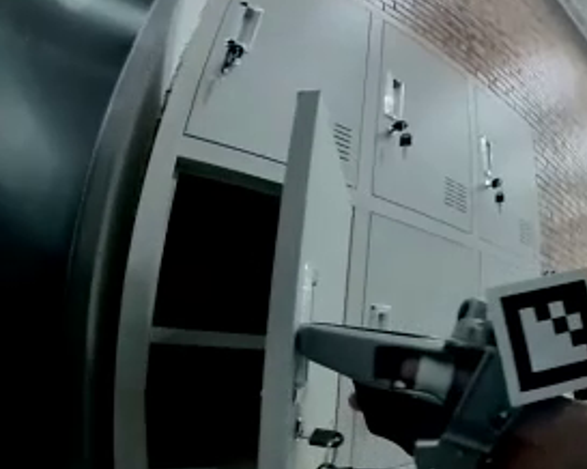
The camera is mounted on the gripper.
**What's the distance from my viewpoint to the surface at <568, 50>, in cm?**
The camera is 262.9cm from the surface at <568, 50>.

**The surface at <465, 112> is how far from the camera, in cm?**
Maybe 69.6cm.

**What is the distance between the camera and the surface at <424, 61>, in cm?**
I'd estimate 67.4cm.

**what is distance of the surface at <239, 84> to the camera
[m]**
About 0.475m.

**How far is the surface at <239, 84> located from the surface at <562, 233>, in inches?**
It comes to 82.8in.

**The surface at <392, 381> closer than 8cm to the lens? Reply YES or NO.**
NO.

